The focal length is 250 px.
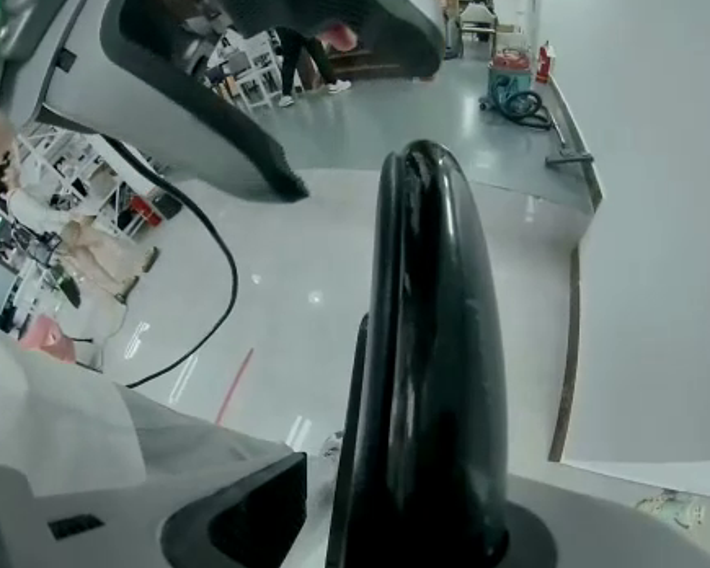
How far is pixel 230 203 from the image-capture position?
2.09 metres

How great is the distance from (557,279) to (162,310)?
98.43 inches

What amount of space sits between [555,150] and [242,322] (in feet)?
6.90

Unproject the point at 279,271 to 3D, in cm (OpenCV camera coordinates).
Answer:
(-44.4, -8.0, 145.2)

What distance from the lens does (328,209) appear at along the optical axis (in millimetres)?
1661

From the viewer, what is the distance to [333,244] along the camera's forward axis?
4.826 ft

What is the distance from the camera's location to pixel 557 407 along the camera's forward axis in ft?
2.39

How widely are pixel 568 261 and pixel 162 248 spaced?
122.72 inches

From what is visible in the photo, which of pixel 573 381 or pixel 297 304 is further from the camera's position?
pixel 297 304

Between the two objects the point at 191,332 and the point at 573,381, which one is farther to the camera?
the point at 191,332

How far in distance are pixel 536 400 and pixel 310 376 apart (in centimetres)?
96.7

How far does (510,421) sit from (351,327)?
0.79 meters

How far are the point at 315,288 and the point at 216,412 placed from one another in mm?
834

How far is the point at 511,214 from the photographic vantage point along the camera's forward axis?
3.695ft

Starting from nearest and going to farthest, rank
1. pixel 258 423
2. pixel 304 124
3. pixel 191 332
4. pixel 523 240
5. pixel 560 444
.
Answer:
pixel 560 444
pixel 258 423
pixel 523 240
pixel 191 332
pixel 304 124

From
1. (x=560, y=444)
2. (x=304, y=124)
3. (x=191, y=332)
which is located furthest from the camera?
(x=304, y=124)

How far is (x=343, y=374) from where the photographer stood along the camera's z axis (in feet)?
3.33

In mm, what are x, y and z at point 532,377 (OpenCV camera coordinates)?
(731, 353, 823)

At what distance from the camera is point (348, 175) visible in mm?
1407

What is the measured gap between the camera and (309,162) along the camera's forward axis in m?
1.55

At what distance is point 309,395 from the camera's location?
39.09 inches

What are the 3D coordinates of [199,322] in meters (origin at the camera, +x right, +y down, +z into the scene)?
(-0.980, 0.209, 1.404)

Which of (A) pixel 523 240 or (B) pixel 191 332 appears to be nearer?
(A) pixel 523 240
